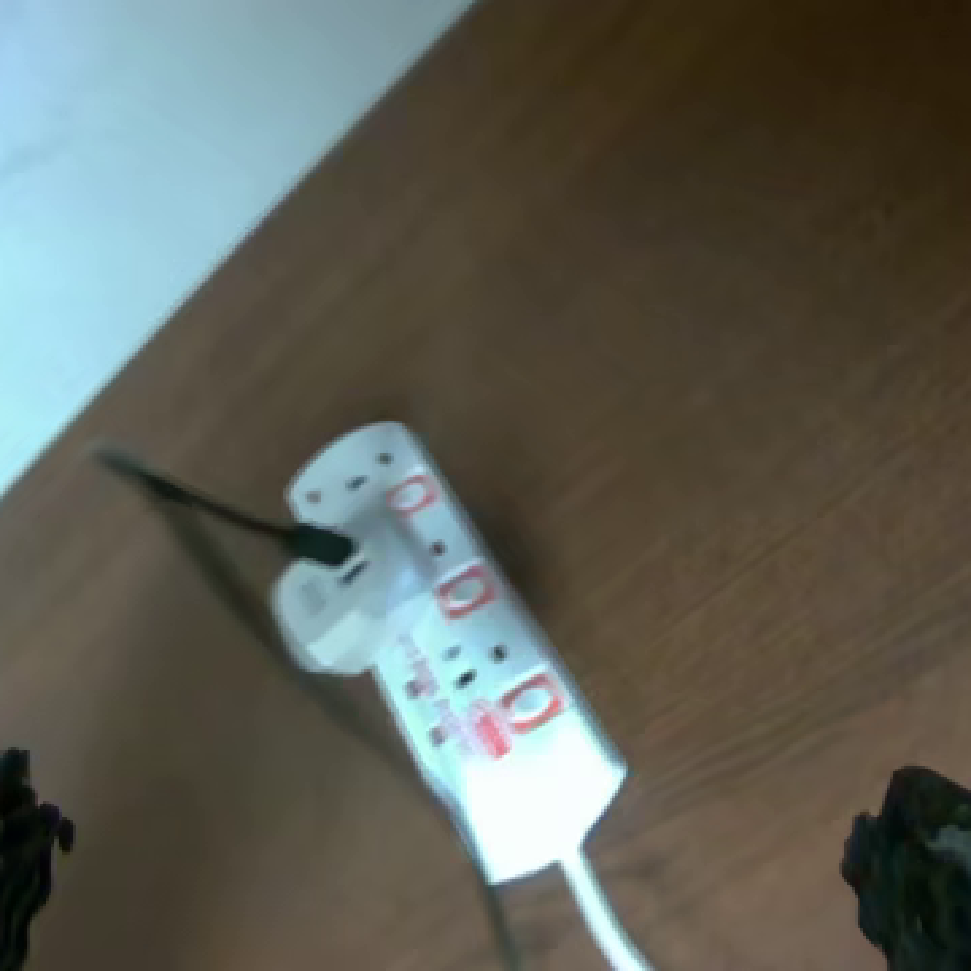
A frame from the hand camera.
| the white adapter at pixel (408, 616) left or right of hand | left |
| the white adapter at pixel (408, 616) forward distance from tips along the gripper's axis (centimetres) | 23 |
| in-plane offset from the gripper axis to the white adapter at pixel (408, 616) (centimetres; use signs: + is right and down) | [-2, 13] |
